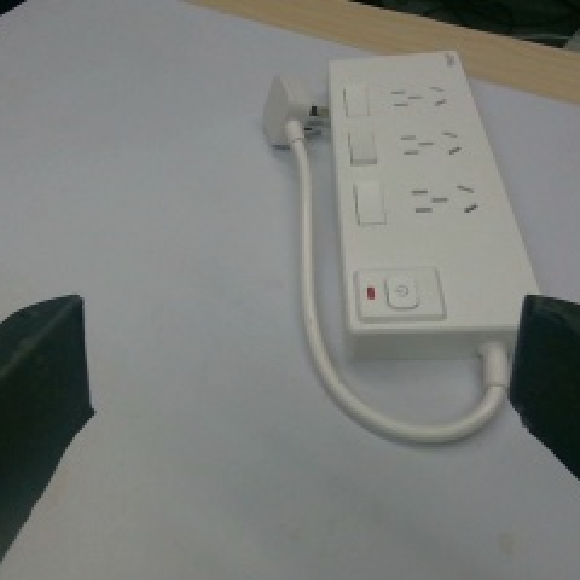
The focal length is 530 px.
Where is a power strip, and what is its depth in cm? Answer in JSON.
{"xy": [438, 271], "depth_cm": 24.2}
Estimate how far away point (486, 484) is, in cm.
20.9
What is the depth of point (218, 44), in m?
0.429
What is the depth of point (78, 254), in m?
0.309
